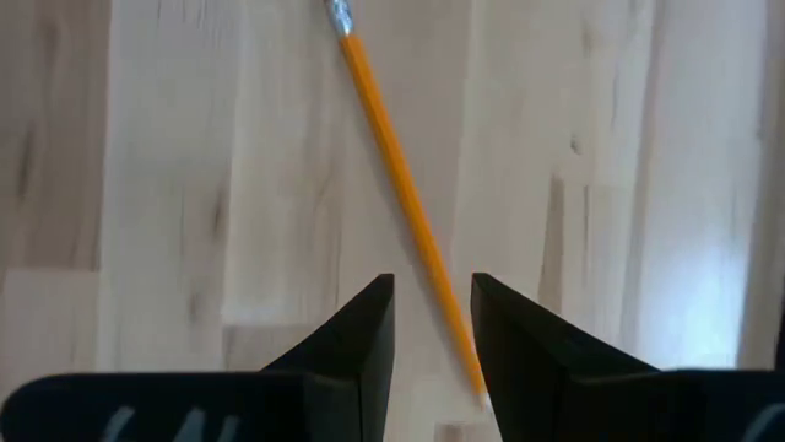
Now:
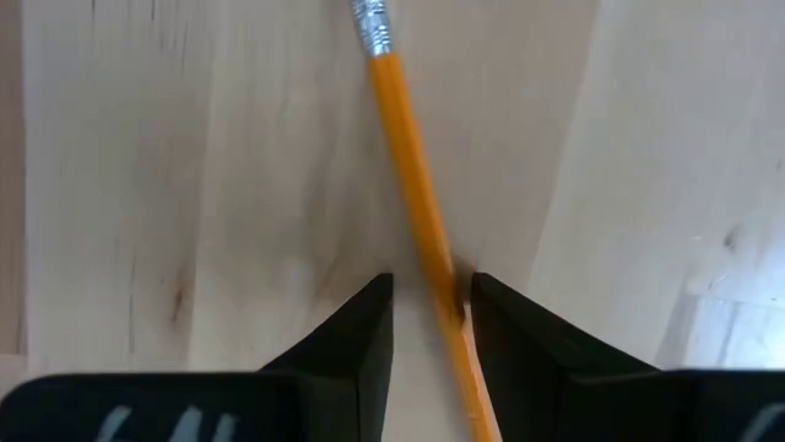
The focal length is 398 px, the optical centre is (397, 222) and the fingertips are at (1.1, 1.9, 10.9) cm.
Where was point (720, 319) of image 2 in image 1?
[579, 198]
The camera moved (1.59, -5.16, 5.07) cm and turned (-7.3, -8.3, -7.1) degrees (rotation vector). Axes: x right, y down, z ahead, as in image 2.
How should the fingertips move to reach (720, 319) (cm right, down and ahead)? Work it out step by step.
In image 1: (579, 198)
Lens distortion: small
With the camera's turn undone = (579, 198) rotated by (7.3, 8.3, 7.1) degrees = (662, 171)
Parallax in y = 171 - 319 = -148 px
Pixels from centre = 171 - 222 = -51 px
Depth = (focal length * move down - pixels from centre * move ahead) / parallax = (398 * (-5.16) - (-51) * 5.07) / (-148) = (-2053.68 - (-258.57)) / (-148) = -1795.11 / (-148) = 12.1 cm
Right of the camera: about 10.0 cm
Down from the camera: about 3.0 cm
From the fingertips = (right, down, depth) - fingertips = (10.0, 3.0, 12.1) - (1.1, 1.9, 10.9) = (8.9, 1.1, 1.2) cm
Between the fingers? no
